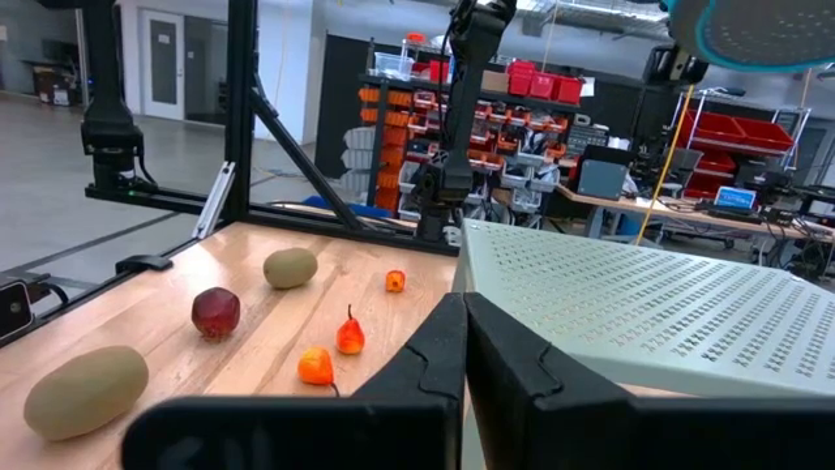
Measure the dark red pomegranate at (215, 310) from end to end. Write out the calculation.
Real size ≈ 5.2 cm
Edges: (215, 287), (215, 341)
Size in pixels = 341 − 287 = 54 px
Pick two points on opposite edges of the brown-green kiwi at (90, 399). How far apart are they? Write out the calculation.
Real size ≈ 5.0 cm
Edges: (67, 361), (105, 423)
Size in pixels = √((105 − 67)² + (423 − 361)²) = 73 px
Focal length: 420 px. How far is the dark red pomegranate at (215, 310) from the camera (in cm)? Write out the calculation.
Depth = focal length × real size ÷ size in pixels = 420 × 5.2 ÷ 54 = 40.4 cm
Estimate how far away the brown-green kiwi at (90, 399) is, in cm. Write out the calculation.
Depth = focal length × real size ÷ size in pixels = 420 × 5.0 ÷ 73 = 28.8 cm
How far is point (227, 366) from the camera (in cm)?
38.4
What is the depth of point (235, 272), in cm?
57.2
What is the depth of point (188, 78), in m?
4.852
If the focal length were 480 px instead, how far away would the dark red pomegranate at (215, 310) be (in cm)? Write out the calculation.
Depth = focal length × real size ÷ size in pixels = 480 × 5.2 ÷ 54 = 46.2 cm
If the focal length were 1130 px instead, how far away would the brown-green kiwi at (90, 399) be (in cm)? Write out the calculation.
Depth = focal length × real size ÷ size in pixels = 1130 × 5.0 ÷ 73 = 77.4 cm
